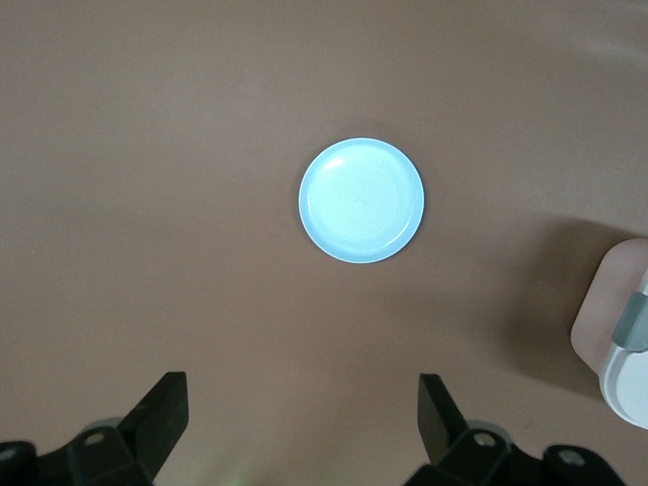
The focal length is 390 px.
Do you know how wide the light blue plate near x=360, y=199 is?
(A) 7.4 inches
(B) 13.1 inches
A
distance from camera to the light blue plate near x=360, y=199?
(A) 23.4 inches
(B) 12.3 inches
A
